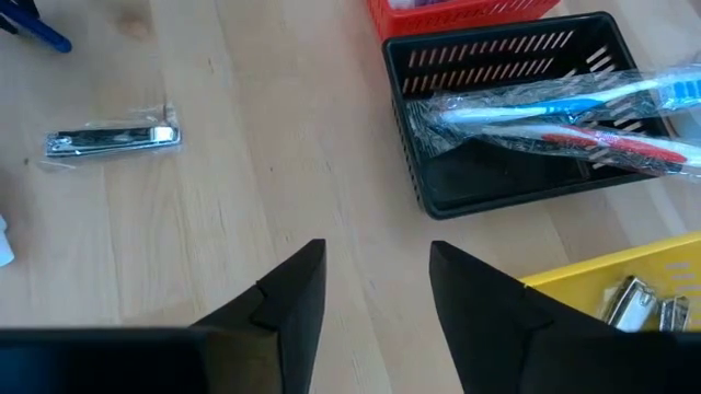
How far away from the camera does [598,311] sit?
0.22 meters

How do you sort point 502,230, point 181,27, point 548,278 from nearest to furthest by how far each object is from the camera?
point 548,278 → point 502,230 → point 181,27

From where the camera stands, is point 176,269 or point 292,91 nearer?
point 176,269

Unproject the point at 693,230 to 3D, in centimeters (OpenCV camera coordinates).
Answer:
(24.5, 2.5, 25.0)

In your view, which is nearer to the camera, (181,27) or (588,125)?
(588,125)

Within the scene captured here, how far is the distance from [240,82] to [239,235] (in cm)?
11.1

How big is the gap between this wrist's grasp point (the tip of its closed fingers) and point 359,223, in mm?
124

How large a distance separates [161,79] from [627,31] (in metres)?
0.38

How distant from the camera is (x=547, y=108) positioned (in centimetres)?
21.4

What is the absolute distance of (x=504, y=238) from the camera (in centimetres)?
23.8

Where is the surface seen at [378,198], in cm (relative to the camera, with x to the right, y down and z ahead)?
(2.0, 0.2, 23.9)

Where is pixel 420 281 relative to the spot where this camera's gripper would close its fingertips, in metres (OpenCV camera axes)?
(0.035, 0.036, 0.116)

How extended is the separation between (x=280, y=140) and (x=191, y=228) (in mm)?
82

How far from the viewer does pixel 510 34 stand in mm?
224

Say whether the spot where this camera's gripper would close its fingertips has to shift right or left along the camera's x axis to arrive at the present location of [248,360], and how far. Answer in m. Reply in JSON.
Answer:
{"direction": "left", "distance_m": 0.023}

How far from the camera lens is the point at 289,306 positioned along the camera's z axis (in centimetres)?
6.5

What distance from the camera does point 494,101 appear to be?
218 millimetres

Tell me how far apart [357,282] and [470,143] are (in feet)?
0.41

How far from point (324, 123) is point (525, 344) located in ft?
0.69

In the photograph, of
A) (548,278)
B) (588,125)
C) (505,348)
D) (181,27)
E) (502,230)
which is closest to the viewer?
(505,348)

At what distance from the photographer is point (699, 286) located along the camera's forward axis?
215mm

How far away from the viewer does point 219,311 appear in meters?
0.06

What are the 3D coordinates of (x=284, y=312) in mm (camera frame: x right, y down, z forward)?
(-11, 21, 63)

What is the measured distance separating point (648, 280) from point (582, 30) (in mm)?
170

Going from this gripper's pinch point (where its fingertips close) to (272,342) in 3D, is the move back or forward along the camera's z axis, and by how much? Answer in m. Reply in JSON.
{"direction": "back", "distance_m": 0.055}

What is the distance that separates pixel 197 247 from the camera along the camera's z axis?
0.723 ft
